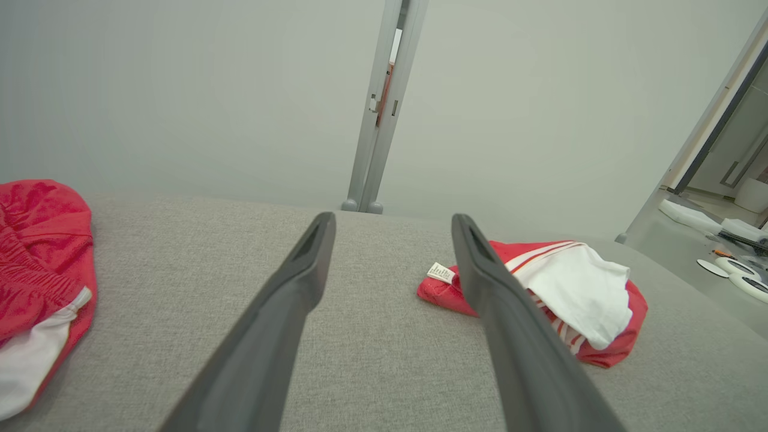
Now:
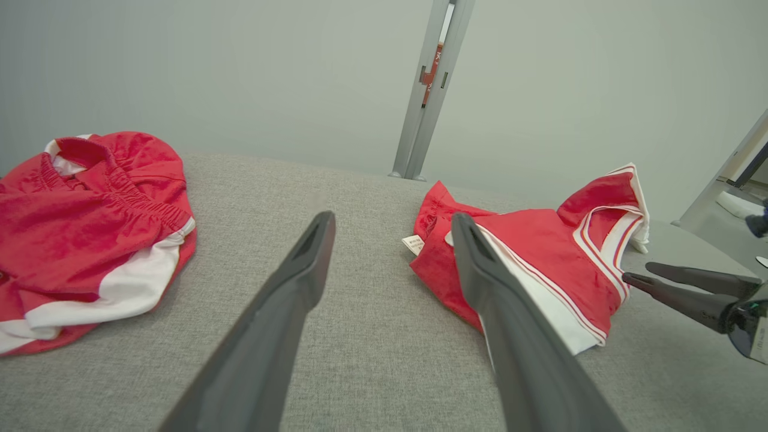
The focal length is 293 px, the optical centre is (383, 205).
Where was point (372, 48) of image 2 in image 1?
[320, 77]
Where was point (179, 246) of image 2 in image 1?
[69, 322]
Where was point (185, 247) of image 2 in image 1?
[78, 322]
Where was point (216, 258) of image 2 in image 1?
[115, 332]
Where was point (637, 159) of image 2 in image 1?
[581, 179]
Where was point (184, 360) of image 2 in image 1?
out of view
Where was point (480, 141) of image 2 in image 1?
[434, 166]
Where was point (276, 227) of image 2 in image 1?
[194, 286]
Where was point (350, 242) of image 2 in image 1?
hidden
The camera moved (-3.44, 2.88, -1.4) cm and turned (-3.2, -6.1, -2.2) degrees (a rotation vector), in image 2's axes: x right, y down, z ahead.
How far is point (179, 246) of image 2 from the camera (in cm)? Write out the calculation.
Same point in image 1: (69, 322)
Lens distortion: too large to triangulate
Estimated depth ~ 22.6 cm
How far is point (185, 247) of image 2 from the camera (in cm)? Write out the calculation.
Same point in image 1: (78, 322)
Lens distortion: too large to triangulate
Estimated depth ~ 22.9 cm
